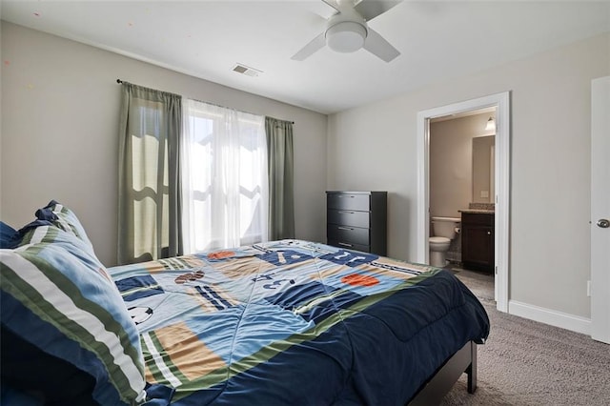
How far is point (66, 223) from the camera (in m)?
1.336
